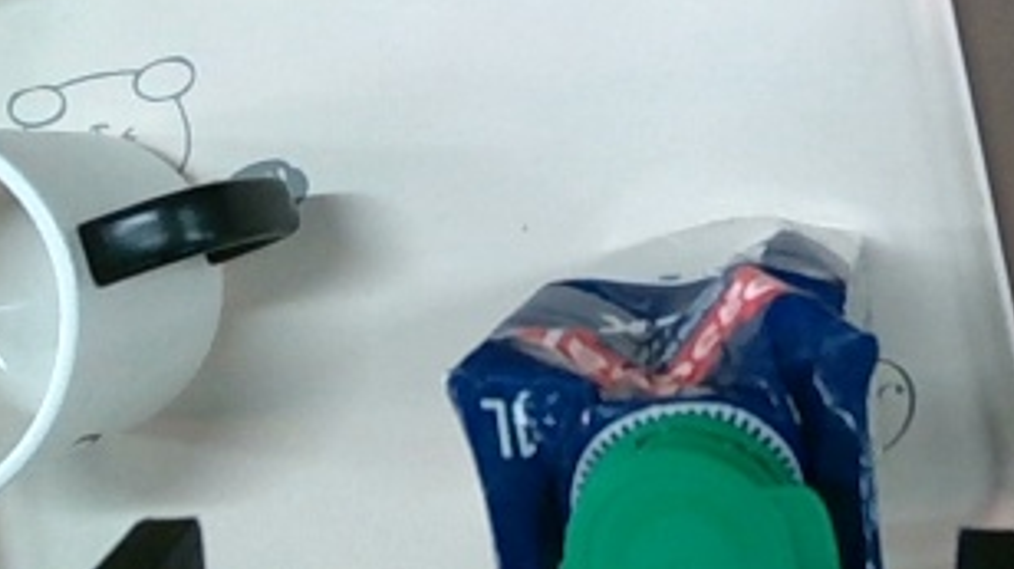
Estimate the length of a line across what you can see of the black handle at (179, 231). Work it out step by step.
True span: about 5.4 cm
Edge pixels: (85, 259), (294, 199)
Span in pixels = sqrt((294 - 85)^2 + (259 - 199)^2) = 217 px
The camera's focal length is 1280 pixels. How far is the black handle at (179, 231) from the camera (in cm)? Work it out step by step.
Distance from the camera = focal length * true span / span in pixels = 1280 * 5.4 / 217 = 31.9 cm
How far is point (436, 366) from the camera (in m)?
0.36
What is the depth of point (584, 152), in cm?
36.2
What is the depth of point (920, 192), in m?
0.35
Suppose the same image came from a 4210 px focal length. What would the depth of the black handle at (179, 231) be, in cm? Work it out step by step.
Distance from the camera = focal length * true span / span in pixels = 4210 * 5.4 / 217 = 104.8 cm
